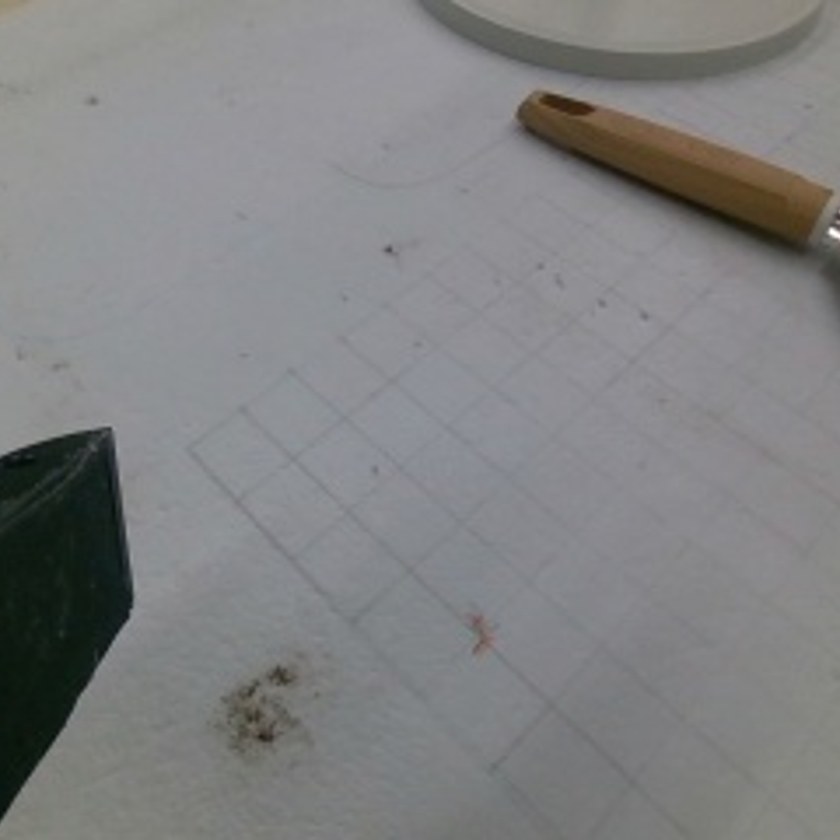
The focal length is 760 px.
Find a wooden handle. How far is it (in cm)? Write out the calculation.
Pixel: (684, 166)
Edge pixels: (526, 101), (819, 218)
Size in pixels = sqrt((819 - 526)**2 + (218 - 101)**2) = 315 px
Real size ~ 11.5 cm
Distance from the camera = focal length * real size / size in pixels = 760 * 11.5 / 315 = 27.7 cm
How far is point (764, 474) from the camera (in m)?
0.215
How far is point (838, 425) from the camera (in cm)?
22.5
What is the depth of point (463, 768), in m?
0.171
